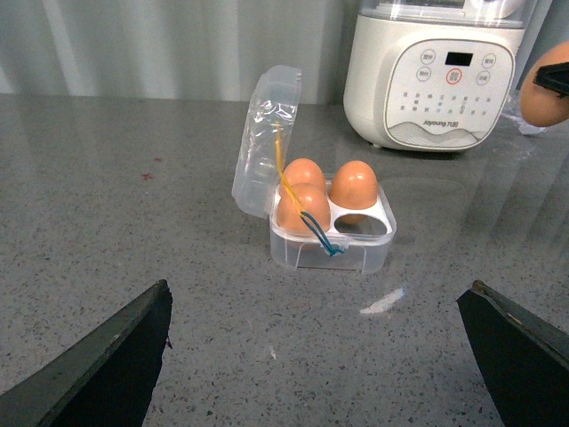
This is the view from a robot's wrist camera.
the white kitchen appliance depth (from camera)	41.2 cm
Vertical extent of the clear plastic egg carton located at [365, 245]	3.8 cm
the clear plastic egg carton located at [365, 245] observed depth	25.9 cm
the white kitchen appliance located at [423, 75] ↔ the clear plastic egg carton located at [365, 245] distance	26.3 cm
